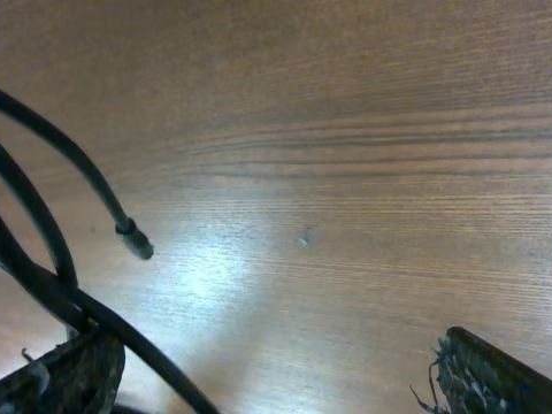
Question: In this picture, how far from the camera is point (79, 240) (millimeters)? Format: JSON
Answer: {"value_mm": 404}

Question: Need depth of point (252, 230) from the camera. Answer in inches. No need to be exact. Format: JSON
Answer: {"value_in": 12}

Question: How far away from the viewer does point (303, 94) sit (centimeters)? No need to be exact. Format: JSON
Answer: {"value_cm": 23}

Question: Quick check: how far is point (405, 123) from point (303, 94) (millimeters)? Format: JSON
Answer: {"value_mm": 65}

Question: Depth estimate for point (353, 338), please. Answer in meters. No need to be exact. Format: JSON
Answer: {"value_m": 0.29}

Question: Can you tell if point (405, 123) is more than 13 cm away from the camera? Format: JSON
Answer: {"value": true}

